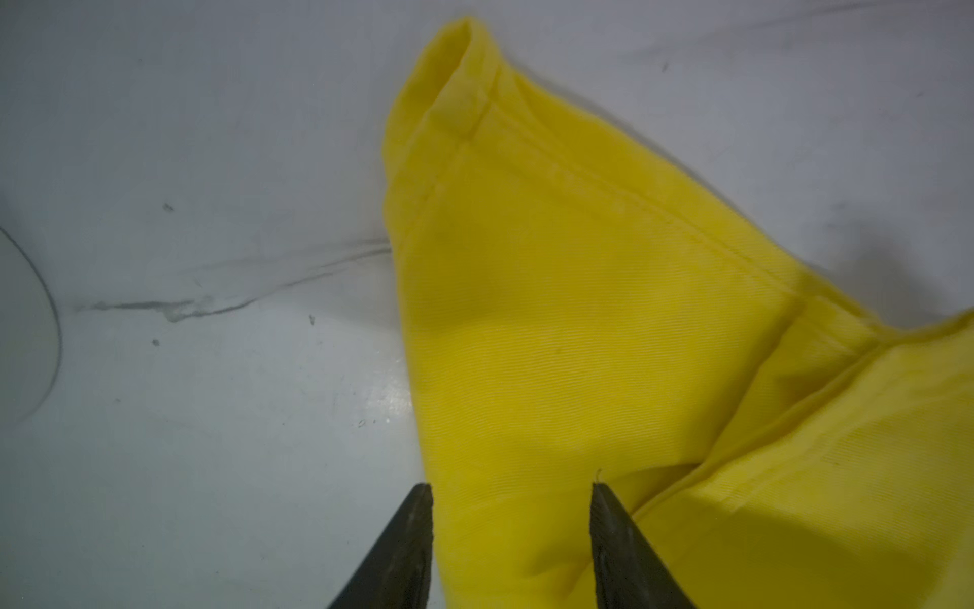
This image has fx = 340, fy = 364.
[request] How big is the gap between the gripper tips and the yellow cloth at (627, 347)? Round it.
[reply] 8 cm
